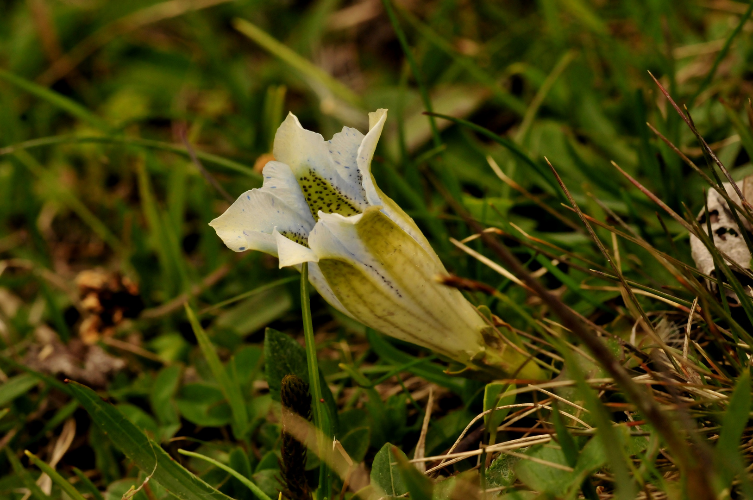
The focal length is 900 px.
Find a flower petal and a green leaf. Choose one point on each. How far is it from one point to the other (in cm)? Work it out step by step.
Flower petal: pixel (393, 282), depth ≈ 12.7 cm
Green leaf: pixel (221, 376), depth ≈ 14.7 cm
Offset across the image ≈ 3.2 cm
Depth offset = 14.7 - 12.7 = 2.0 cm
Total distance = √(offset across the image² + depth offset²) = √(3.2² + 2.0²) = 3.8 cm
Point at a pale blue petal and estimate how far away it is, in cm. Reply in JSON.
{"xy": [259, 222], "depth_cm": 12.8}
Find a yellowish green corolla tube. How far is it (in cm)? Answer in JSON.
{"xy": [360, 247], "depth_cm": 12.3}
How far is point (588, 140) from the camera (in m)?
0.191
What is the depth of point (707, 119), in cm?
17.4
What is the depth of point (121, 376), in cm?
17.1
